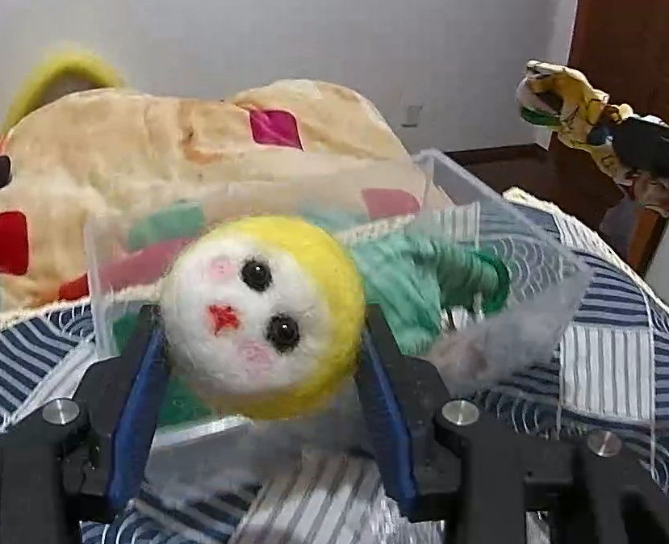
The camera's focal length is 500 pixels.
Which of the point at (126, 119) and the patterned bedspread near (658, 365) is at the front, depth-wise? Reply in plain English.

Comparing the point at (126, 119) and the patterned bedspread near (658, 365), the smaller distance from the camera belongs to the patterned bedspread near (658, 365).

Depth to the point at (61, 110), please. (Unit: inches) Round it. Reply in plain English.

From the lens, the point at (61, 110) is about 27 inches away.

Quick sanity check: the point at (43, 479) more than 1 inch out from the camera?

Yes.

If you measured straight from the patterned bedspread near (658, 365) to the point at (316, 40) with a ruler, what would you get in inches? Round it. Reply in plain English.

Taking depth into account, the patterned bedspread near (658, 365) and the point at (316, 40) are 62 inches apart.

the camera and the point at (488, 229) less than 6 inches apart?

No.

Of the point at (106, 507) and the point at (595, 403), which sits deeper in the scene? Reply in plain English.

Seen from the camera, of the point at (106, 507) and the point at (595, 403) the further one is the point at (595, 403).

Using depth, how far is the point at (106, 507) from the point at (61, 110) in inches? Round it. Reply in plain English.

The 3D distance between the point at (106, 507) and the point at (61, 110) comes to 32 inches.

